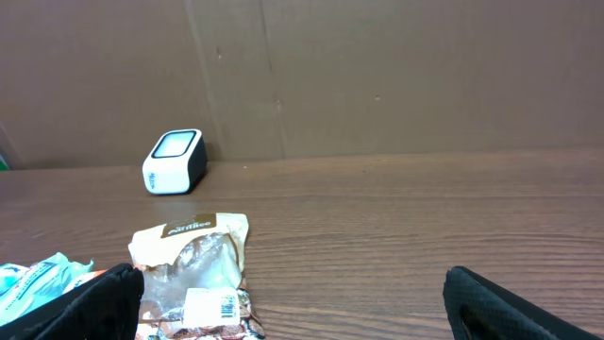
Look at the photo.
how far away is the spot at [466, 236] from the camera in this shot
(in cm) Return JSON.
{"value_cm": 37}

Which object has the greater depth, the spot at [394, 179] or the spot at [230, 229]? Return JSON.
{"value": "spot at [394, 179]"}

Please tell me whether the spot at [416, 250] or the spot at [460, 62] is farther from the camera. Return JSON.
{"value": "spot at [460, 62]"}

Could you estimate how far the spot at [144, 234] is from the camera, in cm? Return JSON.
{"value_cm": 40}

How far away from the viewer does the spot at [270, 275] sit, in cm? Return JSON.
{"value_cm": 35}

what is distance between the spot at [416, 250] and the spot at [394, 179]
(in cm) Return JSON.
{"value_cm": 18}

